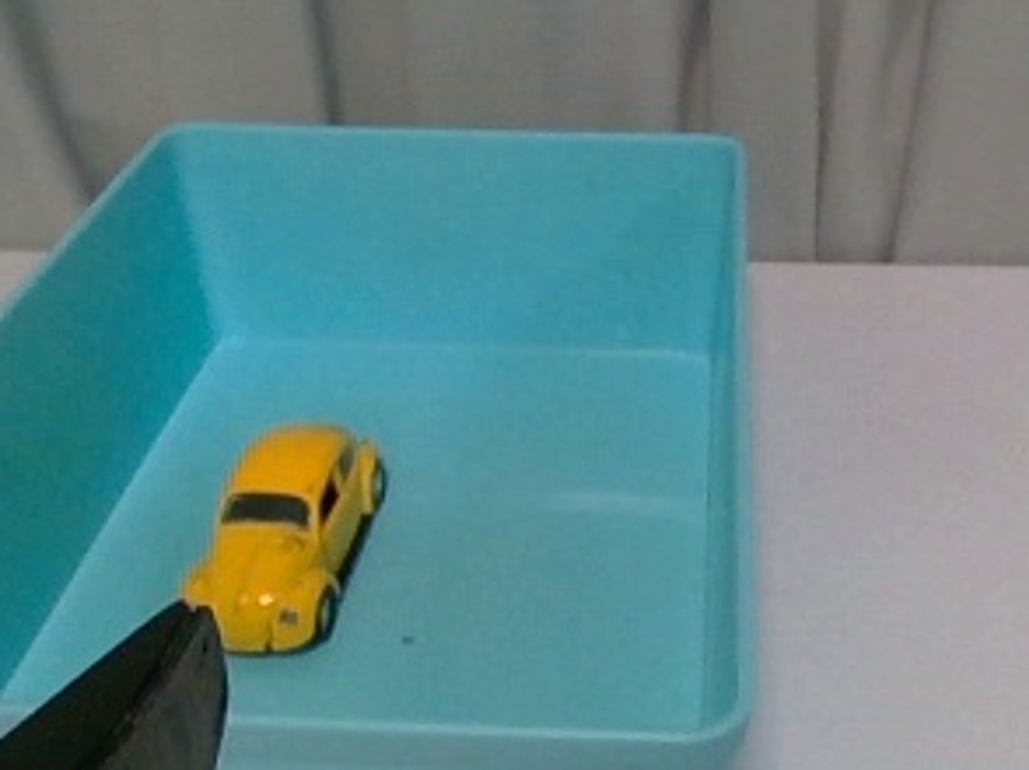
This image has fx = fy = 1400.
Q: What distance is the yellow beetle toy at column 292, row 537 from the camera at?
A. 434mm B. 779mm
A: A. 434mm
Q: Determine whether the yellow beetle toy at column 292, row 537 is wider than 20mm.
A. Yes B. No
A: A. Yes
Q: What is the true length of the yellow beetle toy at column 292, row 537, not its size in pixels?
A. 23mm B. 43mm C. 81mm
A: C. 81mm
